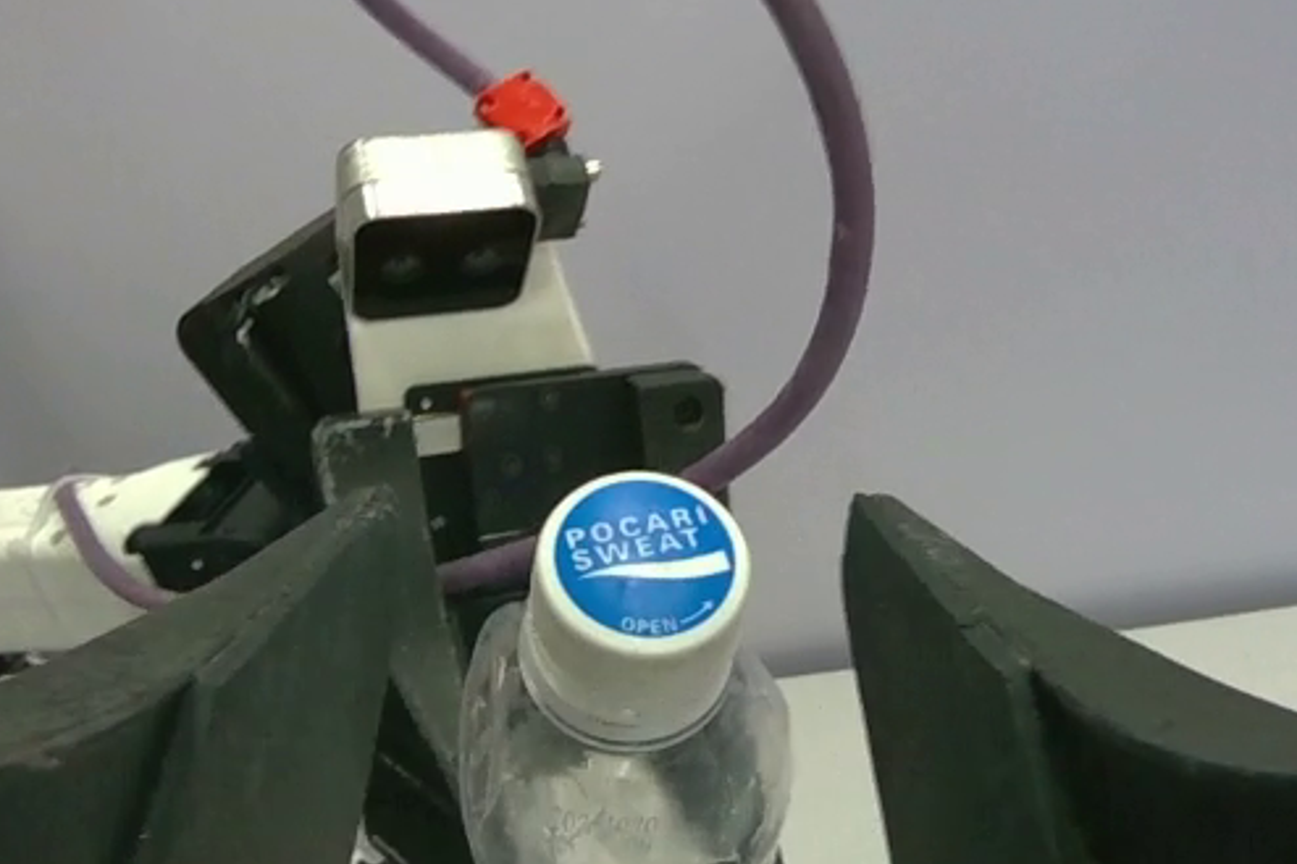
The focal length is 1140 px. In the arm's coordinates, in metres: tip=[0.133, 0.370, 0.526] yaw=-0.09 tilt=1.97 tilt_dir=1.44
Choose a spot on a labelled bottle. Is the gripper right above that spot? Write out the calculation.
Labelled bottle: pixel (623, 794)
Where the gripper would land: (628, 585)
Offset right in the image ≈ -0.004 m
Offset up in the image ≈ 0.000 m
Image right, in the arm's axes = (cos(yaw), sin(yaw)) = (cos(-0.09), sin(-0.09)) = (0.996, -0.090)
Image up, in the arm's axes = (-sin(yaw), cos(yaw)) = (0.090, 0.996)
Move = offset right × image right + offset up × image up = -0.004 × (0.996, -0.090) + 0.000 × (0.090, 0.996) = (-0.004, 0.000) m
Target = tip + move = (0.133, 0.370) + (-0.004, 0.000) = (0.129, 0.370) m
Length of the move = √((-0.004)² + 0.000²) = 0.004 m
Lined up (within 0.02 m)? 0.004 < 0.02, so yes
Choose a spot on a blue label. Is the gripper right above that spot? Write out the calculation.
Blue label: pixel (647, 550)
Where the gripper would land: (628, 585)
Offset right in the image ≈ 0.003 m
Offset up in the image ≈ 0.002 m
Image right, in the arm's axes = (cos(yaw), sin(yaw)) = (cos(-0.09), sin(-0.09)) = (0.996, -0.090)
Image up, in the arm's axes = (-sin(yaw), cos(yaw)) = (0.090, 0.996)
Move = offset right × image right + offset up × image up = 0.003 × (0.996, -0.090) + 0.002 × (0.090, 0.996) = (0.003, 0.002) m
Target = tip + move = (0.133, 0.370) + (0.003, 0.002) = (0.136, 0.372) m
Length of the move = √(0.003² + 0.002²) = 0.004 m
Lined up (within 0.02 m)? 0.004 < 0.02, so yes
